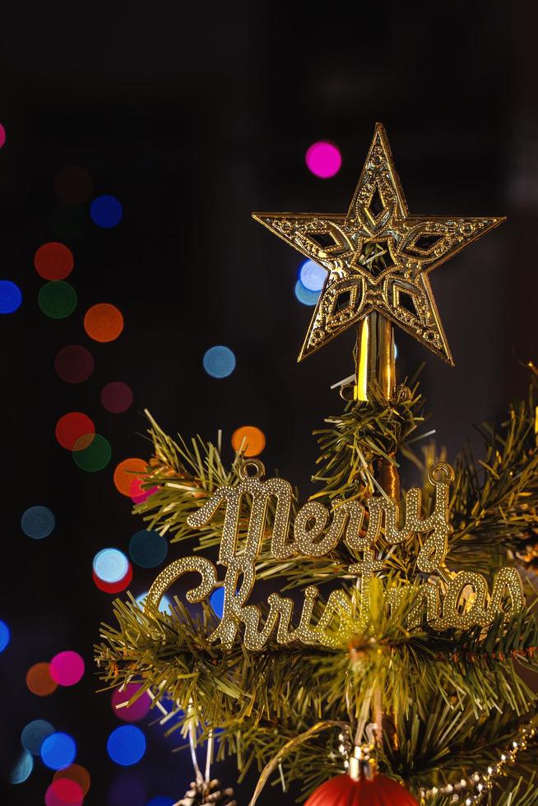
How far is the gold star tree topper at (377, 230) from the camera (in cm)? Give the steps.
Endpoints: (252, 218), (503, 218)
Physical size: about 14.1 cm
Size in pixels = 503 - 252 = 251 px
Focal length: about 2420 px
Depth = focal length * physical size / size in pixels = 2420 * 14.1 / 251 = 135.9 cm
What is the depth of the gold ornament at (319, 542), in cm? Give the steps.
Endpoints: (149, 592), (525, 601)
Physical size: about 20.4 cm
Size in pixels = sqrt((525 - 149)^2 + (601 - 592)^2) = 376 px
Depth = focal length * physical size / size in pixels = 2420 * 20.4 / 376 = 131.3 cm
